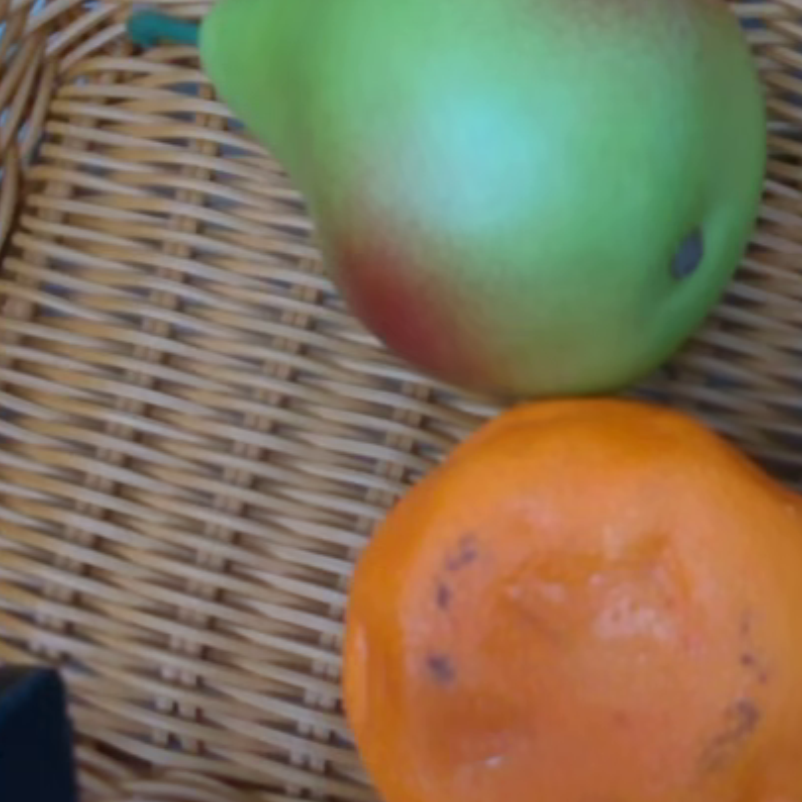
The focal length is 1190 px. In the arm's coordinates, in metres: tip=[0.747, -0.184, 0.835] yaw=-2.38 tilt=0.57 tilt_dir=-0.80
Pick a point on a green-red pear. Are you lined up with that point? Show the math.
Green-red pear: at (503, 157)
Going straight down, the gripper lands at: (548, 710)
Gap right in the image ~ -0.005 m
Gap up in the image ~ 0.066 m
Image right, in the arm's axes = (cos(yaw), sin(yaw)) = (cos(-2.38), sin(-2.38)) = (-0.724, -0.690)
Image up, in the arm's axes = (-sin(yaw), cos(yaw)) = (0.690, -0.724)
Move = gap right * image right + gap up * image up = -0.005 * (-0.724, -0.690) + 0.066 * (0.690, -0.724) = (0.049, -0.044) m
Target = tip + move = (0.747, -0.184) + (0.049, -0.044) = (0.796, -0.228) m
Distance to move = sqrt(0.049**2 + (-0.044)**2) = 0.066 m
Lined up (within 0.02 m)? 0.066 >= 0.02, so no
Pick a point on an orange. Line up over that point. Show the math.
Orange: at (606, 638)
Going straight down, the gripper lands at: (548, 710)
Gap right in the image ~ 0.008 m
Gap up in the image ~ 0.009 m
Image right, in the arm's axes = (cos(yaw), sin(yaw)) = (cos(-2.38), sin(-2.38)) = (-0.724, -0.690)
Image up, in the arm's axes = (-sin(yaw), cos(yaw)) = (0.690, -0.724)
Move = gap right * image right + gap up * image up = 0.008 * (-0.724, -0.690) + 0.009 * (0.690, -0.724) = (0.000, -0.012) m
Target = tip + move = (0.747, -0.184) + (0.000, -0.012) = (0.747, -0.196) m
Distance to move = sqrt(0.000**2 + (-0.012)**2) = 0.012 m
Lined up before moving (within 0.02 m)? 0.012 < 0.02, so yes
